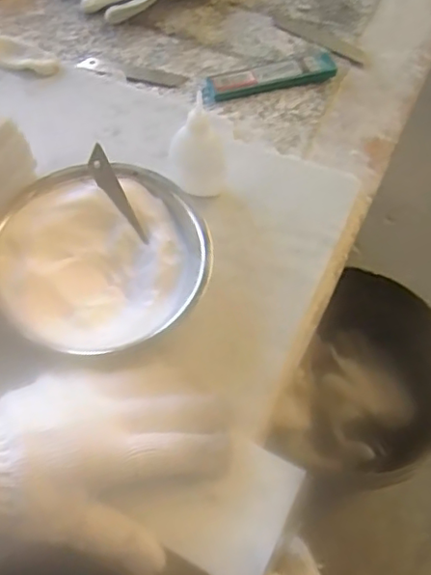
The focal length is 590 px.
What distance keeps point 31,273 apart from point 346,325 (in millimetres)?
754

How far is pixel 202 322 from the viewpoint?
41.4 centimetres

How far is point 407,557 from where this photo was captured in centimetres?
108.2

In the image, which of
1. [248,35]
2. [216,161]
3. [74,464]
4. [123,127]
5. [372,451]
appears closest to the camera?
[74,464]

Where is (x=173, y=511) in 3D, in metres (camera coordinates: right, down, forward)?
(-0.025, 0.132, 0.351)

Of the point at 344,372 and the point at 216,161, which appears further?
the point at 344,372

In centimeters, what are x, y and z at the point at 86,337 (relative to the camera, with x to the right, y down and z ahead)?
(-8.5, 3.3, 38.7)

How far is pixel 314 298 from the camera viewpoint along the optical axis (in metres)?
0.437

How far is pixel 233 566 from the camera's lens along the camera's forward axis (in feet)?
1.092

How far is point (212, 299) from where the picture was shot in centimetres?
42.4

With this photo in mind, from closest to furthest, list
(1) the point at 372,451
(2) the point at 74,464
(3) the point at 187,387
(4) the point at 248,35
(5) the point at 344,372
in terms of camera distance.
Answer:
(2) the point at 74,464, (3) the point at 187,387, (4) the point at 248,35, (1) the point at 372,451, (5) the point at 344,372

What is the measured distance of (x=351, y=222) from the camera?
469 millimetres

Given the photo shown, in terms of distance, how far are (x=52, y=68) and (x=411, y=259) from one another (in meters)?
1.072

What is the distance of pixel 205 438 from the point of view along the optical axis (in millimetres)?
350

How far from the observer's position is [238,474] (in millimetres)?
354

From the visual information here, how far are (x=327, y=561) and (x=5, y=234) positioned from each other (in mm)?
945

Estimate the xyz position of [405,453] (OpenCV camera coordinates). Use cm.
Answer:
(27.1, 23.9, 87.6)

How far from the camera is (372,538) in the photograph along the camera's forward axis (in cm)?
110.6

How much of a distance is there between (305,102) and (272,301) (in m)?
0.208

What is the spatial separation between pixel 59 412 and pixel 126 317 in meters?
0.088

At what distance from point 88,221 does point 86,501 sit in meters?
0.190

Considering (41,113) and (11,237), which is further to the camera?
(41,113)

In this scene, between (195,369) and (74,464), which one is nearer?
(74,464)
